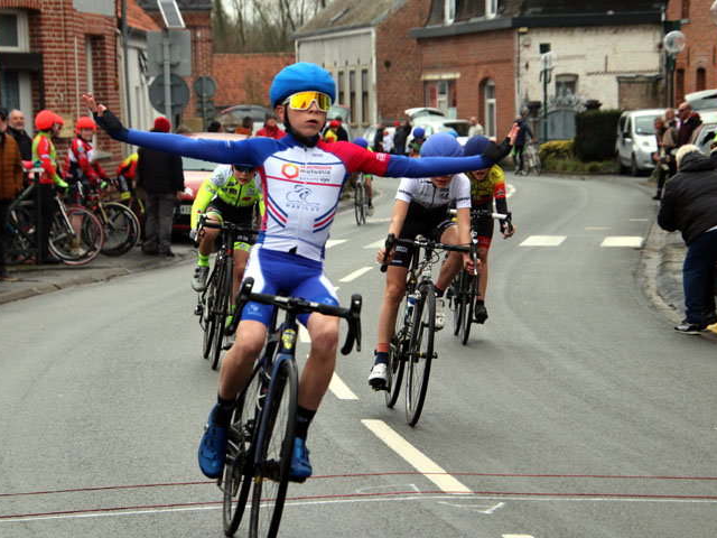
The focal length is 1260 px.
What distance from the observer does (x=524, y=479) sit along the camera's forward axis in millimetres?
6621

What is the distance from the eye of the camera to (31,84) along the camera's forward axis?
23488 mm

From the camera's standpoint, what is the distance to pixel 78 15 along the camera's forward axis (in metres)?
24.6

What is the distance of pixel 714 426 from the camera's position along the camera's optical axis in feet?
26.1

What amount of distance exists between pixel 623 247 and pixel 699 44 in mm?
25247

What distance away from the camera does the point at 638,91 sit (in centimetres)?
5252

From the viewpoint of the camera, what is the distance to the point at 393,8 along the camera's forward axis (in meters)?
68.3

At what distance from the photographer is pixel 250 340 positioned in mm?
5288

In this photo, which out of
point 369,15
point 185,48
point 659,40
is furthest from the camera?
point 369,15

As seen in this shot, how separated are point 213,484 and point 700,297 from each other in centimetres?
672

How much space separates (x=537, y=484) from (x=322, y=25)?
73.0m

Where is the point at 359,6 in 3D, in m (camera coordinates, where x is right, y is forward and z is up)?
(0.03, 74.51, 15.51)

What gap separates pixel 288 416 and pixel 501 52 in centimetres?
5199

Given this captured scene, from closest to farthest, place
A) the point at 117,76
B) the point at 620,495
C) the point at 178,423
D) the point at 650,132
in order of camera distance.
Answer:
the point at 620,495
the point at 178,423
the point at 117,76
the point at 650,132

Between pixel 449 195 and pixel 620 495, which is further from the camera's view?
pixel 449 195

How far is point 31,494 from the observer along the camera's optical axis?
20.7ft

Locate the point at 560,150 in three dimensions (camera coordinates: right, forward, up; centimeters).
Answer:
(730, 4563, 427)

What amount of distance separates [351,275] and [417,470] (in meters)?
9.73

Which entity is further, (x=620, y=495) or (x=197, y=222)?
(x=197, y=222)

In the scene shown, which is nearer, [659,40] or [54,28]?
[54,28]

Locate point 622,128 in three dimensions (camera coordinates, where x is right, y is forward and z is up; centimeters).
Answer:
(817, 3920, 436)

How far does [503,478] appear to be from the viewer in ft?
21.8

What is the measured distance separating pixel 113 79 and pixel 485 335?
58.9 feet
